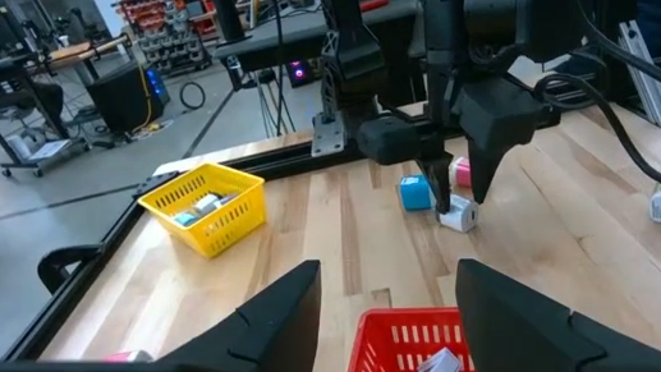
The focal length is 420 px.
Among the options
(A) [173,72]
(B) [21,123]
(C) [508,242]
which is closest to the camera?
(C) [508,242]

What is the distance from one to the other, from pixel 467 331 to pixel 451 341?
190 mm

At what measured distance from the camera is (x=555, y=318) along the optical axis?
0.068m

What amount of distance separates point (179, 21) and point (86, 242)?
3.501 m

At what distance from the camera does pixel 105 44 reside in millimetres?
4695

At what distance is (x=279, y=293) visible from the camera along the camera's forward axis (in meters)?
0.083

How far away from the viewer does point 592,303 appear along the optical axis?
29.6 centimetres

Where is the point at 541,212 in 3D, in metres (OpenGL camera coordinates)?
(0.212, -0.027, -0.402)

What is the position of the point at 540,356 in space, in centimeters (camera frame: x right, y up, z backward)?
(3.4, -2.8, -6.4)

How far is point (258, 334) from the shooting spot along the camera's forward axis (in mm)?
65

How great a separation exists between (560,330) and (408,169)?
1.612 ft

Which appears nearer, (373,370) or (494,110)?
(373,370)

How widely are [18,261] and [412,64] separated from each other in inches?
110.44

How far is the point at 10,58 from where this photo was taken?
3.596 m

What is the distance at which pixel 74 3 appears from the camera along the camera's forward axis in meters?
4.667

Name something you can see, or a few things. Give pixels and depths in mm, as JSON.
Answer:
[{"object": "red tray", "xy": [396, 339], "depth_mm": 277}]

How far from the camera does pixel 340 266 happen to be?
0.415 meters

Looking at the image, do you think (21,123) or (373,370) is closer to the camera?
(373,370)
